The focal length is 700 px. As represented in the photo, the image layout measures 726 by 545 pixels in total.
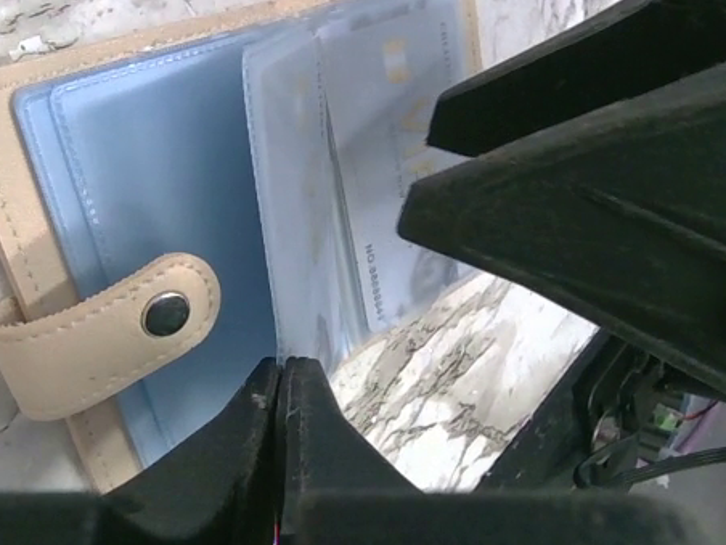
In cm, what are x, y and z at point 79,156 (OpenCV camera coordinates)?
(-5.8, -2.3, 13.8)

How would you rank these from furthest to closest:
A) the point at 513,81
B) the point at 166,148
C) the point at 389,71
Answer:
the point at 389,71 → the point at 513,81 → the point at 166,148

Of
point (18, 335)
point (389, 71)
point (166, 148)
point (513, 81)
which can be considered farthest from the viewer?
point (389, 71)

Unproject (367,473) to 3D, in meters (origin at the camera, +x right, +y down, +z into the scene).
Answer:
(0.000, 0.024, 0.084)

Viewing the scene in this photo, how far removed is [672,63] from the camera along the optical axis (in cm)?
16.4

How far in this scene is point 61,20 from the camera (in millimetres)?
133

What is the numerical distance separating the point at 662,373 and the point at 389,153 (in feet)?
0.888

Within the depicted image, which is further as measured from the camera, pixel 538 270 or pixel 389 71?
pixel 389 71

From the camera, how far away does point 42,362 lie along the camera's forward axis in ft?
0.398

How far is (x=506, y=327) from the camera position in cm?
28.4

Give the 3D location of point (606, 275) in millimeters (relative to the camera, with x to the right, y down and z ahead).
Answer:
(46, 1, 136)

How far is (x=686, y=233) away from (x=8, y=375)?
12.5cm

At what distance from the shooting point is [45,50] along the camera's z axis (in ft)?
0.430

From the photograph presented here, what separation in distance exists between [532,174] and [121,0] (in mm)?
90

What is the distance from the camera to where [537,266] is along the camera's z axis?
0.455 feet

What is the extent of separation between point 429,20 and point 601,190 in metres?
0.098

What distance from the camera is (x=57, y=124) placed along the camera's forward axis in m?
0.134

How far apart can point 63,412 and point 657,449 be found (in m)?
0.390

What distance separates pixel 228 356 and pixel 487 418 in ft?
0.484

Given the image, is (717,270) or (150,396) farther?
(150,396)

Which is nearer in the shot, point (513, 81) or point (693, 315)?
point (693, 315)

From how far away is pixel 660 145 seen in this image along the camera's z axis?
0.120m

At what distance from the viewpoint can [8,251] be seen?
131mm
